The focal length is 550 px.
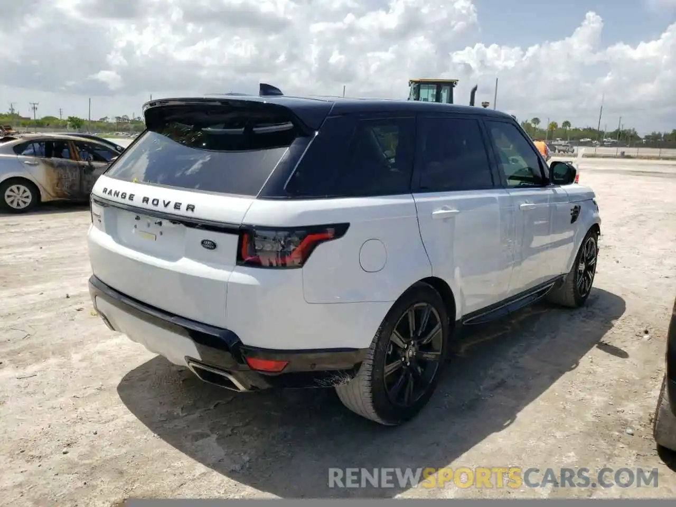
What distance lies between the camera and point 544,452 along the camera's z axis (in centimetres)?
309

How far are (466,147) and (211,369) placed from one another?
2269 millimetres

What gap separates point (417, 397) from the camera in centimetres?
338

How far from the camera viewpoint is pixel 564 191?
4.87 metres

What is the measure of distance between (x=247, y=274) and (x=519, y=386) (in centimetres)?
234

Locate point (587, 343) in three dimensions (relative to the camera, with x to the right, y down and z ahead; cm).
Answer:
(215, 78, 472)

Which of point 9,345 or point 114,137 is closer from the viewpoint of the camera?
point 9,345

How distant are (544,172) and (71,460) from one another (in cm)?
403

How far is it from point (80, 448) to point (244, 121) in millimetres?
1995

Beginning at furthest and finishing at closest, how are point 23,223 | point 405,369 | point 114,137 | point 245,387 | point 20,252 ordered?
point 114,137 → point 23,223 → point 20,252 → point 405,369 → point 245,387

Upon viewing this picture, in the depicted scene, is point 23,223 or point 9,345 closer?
point 9,345

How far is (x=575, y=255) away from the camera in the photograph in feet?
17.2

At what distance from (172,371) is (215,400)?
1.91ft

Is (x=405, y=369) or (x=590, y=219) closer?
(x=405, y=369)

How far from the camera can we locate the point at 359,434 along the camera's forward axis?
127 inches

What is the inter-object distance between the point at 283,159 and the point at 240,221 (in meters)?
0.41

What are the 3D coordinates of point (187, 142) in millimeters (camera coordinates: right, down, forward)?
(-858, -635, 3127)

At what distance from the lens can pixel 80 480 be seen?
2.74 m

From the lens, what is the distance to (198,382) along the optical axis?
3.80 m

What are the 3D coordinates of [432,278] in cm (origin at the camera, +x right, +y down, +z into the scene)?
(56, 15, 324)

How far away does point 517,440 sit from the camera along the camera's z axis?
3.21 m

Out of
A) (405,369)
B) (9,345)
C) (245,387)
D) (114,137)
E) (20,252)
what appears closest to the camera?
(245,387)

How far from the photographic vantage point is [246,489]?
2.70 meters
